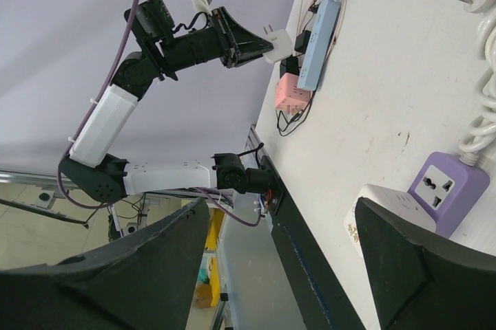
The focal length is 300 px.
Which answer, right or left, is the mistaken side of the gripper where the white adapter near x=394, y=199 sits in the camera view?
left
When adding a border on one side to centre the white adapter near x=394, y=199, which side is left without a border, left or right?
left
